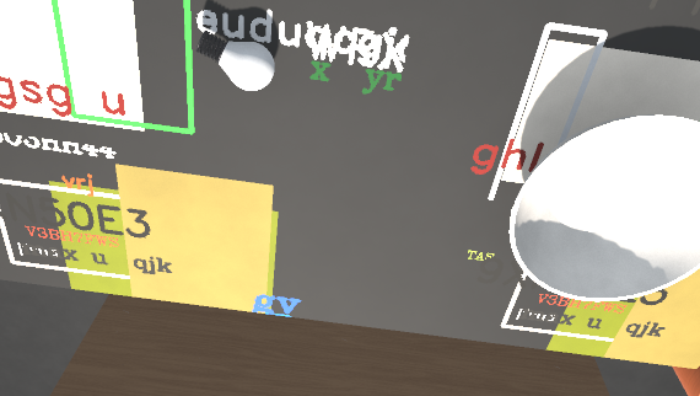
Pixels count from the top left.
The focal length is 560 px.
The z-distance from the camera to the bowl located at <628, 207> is 377 mm.
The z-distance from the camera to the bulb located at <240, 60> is 311 mm.
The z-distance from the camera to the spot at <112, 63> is 341 mm.
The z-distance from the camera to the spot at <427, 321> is 449 mm.
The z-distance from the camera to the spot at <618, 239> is 385 mm.
